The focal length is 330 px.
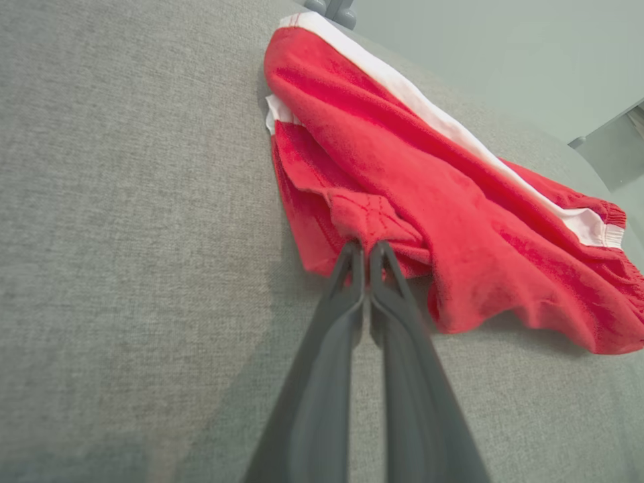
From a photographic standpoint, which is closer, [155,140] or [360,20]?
[155,140]

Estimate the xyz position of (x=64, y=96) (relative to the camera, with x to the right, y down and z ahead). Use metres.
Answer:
(-0.098, -0.055, 0.128)

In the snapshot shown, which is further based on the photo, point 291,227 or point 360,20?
point 360,20

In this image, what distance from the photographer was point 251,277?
0.131 m

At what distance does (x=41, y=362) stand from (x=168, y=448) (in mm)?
43

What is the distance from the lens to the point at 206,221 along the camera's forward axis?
13.2cm

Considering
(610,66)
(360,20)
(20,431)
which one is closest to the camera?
(20,431)

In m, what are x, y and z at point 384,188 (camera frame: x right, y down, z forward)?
(0.029, -0.024, 0.148)

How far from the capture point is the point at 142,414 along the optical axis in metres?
0.101

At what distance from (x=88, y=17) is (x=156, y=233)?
0.111m

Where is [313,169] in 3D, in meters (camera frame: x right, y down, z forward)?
(-0.004, -0.034, 0.153)

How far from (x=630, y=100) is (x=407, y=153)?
109.9cm

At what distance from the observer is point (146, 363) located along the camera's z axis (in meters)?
0.106

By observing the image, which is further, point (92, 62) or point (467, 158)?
point (467, 158)

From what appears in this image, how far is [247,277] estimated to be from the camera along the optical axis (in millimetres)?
131

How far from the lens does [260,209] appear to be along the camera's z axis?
5.70 inches

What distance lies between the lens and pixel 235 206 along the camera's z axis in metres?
0.140

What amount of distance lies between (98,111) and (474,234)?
0.167 meters

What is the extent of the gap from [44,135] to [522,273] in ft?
0.703

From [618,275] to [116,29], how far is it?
0.334 meters

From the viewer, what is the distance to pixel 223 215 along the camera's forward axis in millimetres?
136

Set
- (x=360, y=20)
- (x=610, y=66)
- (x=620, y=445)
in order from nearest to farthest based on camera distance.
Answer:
(x=620, y=445), (x=360, y=20), (x=610, y=66)

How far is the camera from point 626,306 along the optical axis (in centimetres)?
18.5
